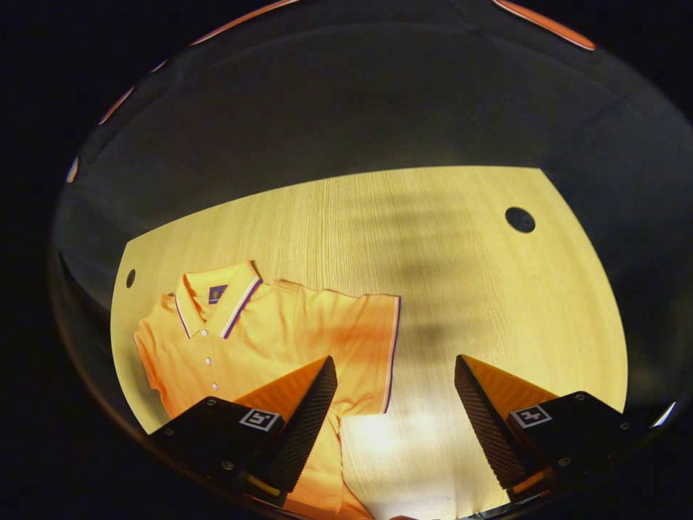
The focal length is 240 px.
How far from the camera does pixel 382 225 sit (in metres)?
0.32

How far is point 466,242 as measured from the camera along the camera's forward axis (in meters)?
0.28

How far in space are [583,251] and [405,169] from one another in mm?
350

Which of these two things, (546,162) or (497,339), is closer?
(497,339)

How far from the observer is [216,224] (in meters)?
0.39

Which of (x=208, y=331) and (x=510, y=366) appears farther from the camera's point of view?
(x=208, y=331)

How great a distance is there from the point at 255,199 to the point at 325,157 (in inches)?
6.55

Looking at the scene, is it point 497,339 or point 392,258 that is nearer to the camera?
point 497,339

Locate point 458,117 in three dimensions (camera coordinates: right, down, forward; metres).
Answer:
(0.135, -0.219, 0.224)

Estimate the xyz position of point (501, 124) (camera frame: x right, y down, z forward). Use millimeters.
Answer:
(207, -227, 220)

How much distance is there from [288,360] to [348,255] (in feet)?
0.56

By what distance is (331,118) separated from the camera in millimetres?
239

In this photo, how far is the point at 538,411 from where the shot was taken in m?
0.05

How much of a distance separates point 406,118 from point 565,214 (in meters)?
0.33

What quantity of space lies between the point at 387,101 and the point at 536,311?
1.151ft

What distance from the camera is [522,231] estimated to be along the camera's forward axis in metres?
0.27

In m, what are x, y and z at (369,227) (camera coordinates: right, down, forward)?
(0.032, -0.051, 0.320)

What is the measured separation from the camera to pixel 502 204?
294 millimetres

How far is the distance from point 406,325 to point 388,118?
0.29 meters

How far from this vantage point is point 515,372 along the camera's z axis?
0.18 metres

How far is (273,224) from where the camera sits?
1.185ft
